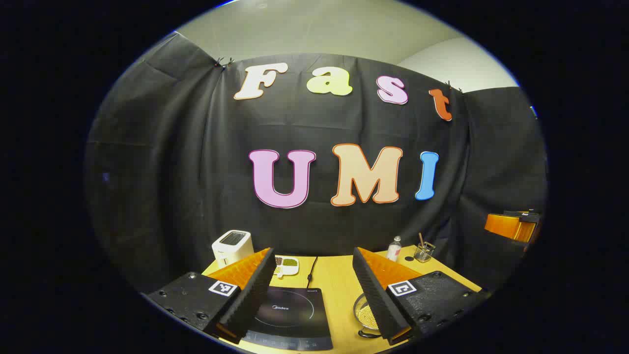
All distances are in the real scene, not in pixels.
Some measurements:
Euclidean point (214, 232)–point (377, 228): 878 mm
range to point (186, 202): 612 mm
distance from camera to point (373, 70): 677 mm
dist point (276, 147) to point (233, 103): 418 mm
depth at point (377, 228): 724 mm
